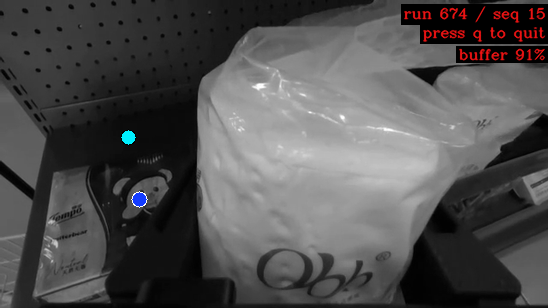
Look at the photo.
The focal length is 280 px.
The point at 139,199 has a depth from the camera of 0.299 m.
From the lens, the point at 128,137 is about 0.449 m away.
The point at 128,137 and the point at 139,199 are 0.190 m apart.
